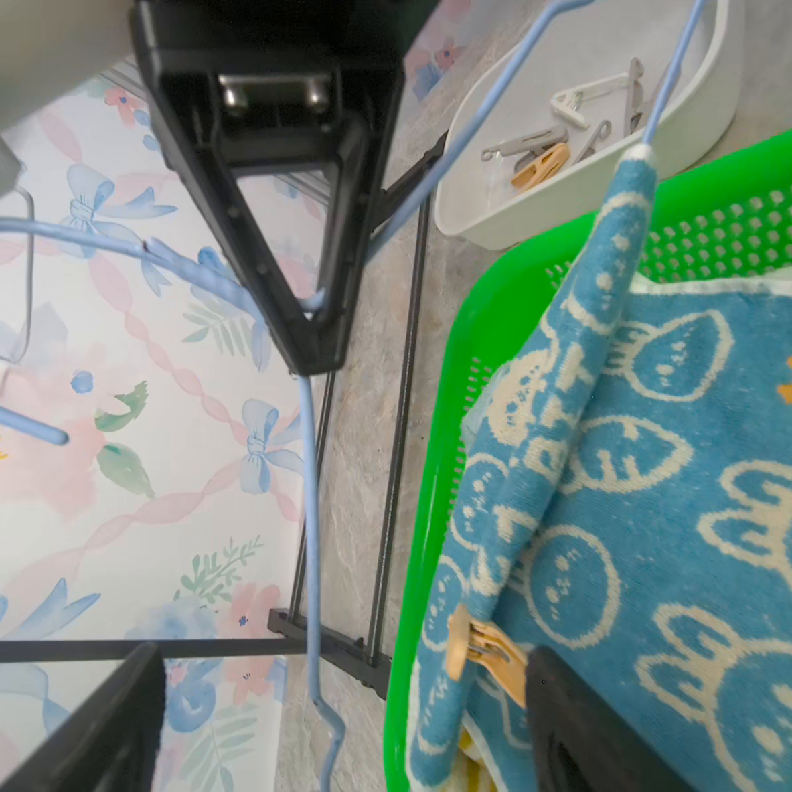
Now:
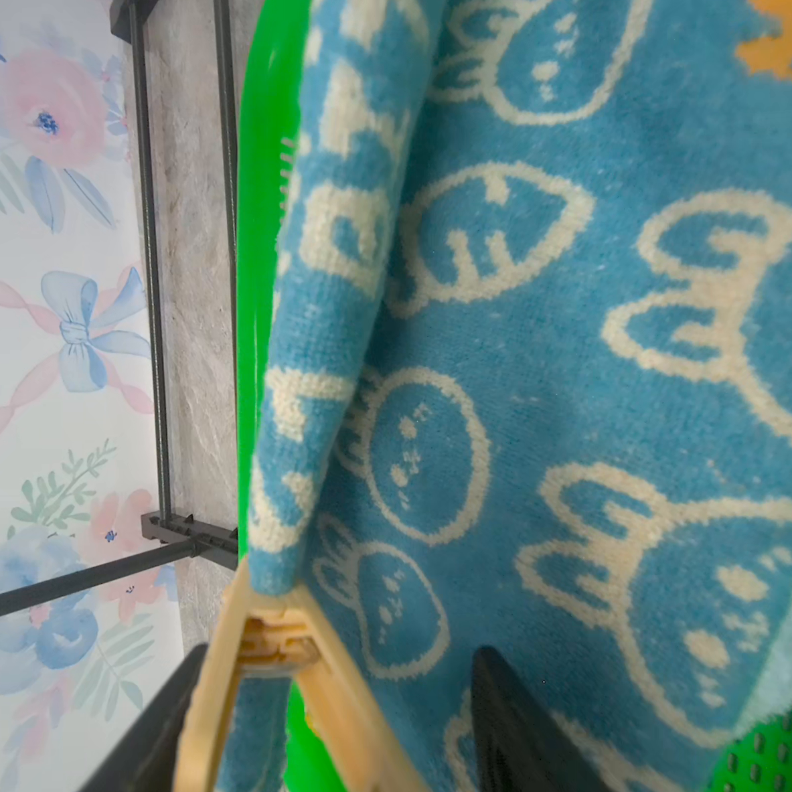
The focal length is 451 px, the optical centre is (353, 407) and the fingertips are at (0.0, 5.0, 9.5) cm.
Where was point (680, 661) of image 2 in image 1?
[750, 746]
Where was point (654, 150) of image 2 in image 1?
[730, 430]
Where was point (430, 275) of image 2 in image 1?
[585, 472]
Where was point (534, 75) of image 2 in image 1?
[657, 370]
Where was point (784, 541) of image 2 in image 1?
out of view
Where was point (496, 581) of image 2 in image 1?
[620, 679]
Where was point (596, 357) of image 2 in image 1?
[693, 541]
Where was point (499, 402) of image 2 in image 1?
[627, 557]
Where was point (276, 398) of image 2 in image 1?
[506, 523]
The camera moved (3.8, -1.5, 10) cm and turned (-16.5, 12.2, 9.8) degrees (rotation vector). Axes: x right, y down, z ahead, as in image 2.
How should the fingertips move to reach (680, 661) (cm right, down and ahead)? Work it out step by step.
Match in image 1: (750, 746)
Lens distortion: small
Corrected for the turn = (750, 746) rotated by (16.5, -12.2, -9.8) degrees = (598, 501)
Disparity in y = 501 - 661 = -160 px
Pixels from centre = 501 - 407 = 94 px
Depth = (focal length * move down - pixels from centre * move ahead) / disparity = (451 * (-1.5) - 94 * 10) / (-160) = (-676.5 - 940) / (-160) = -1616.5 / (-160) = 10.1 cm
Right of the camera: about 7.3 cm
Down from the camera: about 5.3 cm
Offset = (right, down, depth) - fingertips = (7.3, 5.3, 10.1) - (0.0, 5.0, 9.5) = (7.3, 0.3, 0.6) cm
If I closed now, would that point be between the fingertips? no
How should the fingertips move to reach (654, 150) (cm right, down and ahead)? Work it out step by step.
Match in image 1: (730, 430)
Lens distortion: small, but non-square pixels can throw off triangulation
Depth: about 10.2 cm
Right of the camera: about 6.8 cm
Down from the camera: about -5.5 cm
Offset = (right, down, depth) - fingertips = (6.8, -5.5, 10.2) - (0.0, 5.0, 9.5) = (6.8, -10.5, 0.7) cm
If I closed now, would that point be between the fingertips? no
